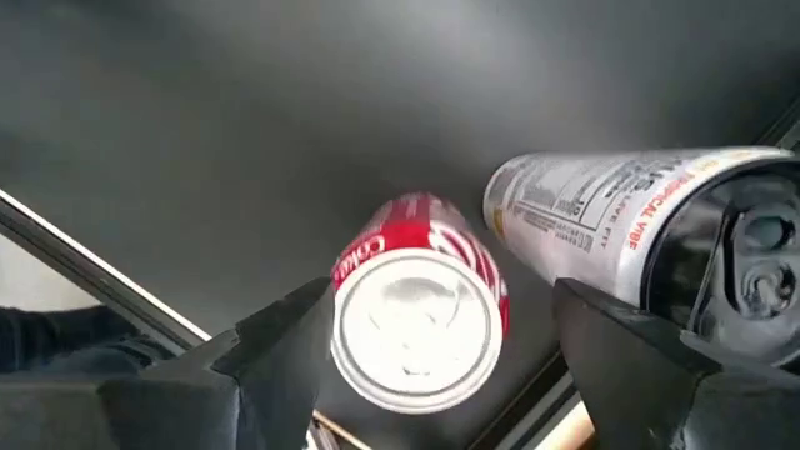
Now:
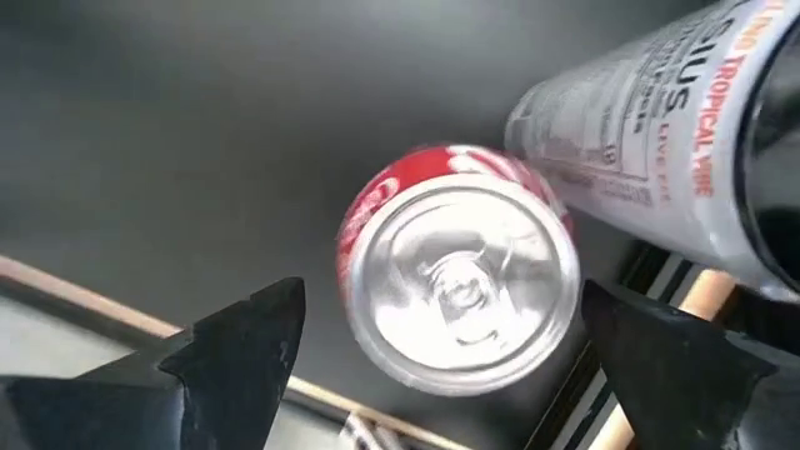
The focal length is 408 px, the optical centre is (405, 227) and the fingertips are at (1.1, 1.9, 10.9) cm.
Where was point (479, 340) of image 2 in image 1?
[420, 373]
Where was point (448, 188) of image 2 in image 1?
[421, 257]
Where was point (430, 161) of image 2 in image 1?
[413, 232]
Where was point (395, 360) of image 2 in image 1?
[356, 373]
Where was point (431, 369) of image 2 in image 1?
[381, 387]
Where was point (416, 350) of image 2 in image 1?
[373, 370]
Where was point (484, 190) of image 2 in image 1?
[447, 265]
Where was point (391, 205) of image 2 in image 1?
[376, 261]
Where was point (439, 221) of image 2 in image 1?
[410, 279]
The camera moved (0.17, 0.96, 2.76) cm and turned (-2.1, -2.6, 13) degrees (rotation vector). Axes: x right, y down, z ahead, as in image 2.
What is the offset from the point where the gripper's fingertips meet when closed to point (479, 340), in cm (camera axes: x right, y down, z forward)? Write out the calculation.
Match in image 1: (420, 373)
Lens distortion: small
With the camera's turn undone = (420, 373) rotated by (2.1, 2.6, -13) degrees = (469, 348)
Disparity in x = 469 - 479 = -10 px
Pixels from centre = 469 - 405 = 64 px
Depth = (focal length * move right - pixels from centre * move ahead) / disparity = (408 * 0.17 - 64 * 2.76) / (-10) = (69.36 - 176.64) / (-10) = -107.28 / (-10) = 10.7 cm
Right of the camera = (x - centre x) * depth / focal length = (479 - 405) * 10.7 / 408 = 1.9 cm
Down from the camera = (y - centre y) * depth / focal length = (340 - 227) * 10.7 / 408 = 3.0 cm
Offset = (right, down, depth) - fingertips = (1.9, 3.0, 10.7) - (1.1, 1.9, 10.9) = (0.8, 1.1, -0.2) cm
Between the fingers? maybe
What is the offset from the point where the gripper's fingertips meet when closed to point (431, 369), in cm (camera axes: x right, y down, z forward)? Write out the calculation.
Match in image 1: (381, 387)
Lens distortion: small
With the camera's turn undone = (381, 387) rotated by (2.1, 2.6, -13) degrees = (434, 369)
Disparity in x = 434 - 431 = 3 px, too small to triangulate
Depth ≈ 10.2 cm
Right of the camera = (x - centre x) * depth / focal length = (431 - 405) * 10.2 / 408 = 0.7 cm
Down from the camera = (y - centre y) * depth / focal length = (369 - 227) * 10.2 / 408 = 3.5 cm
Offset = (right, down, depth) - fingertips = (0.7, 3.5, 10.2) - (1.1, 1.9, 10.9) = (-0.4, 1.6, -0.7) cm
Between the fingers? maybe
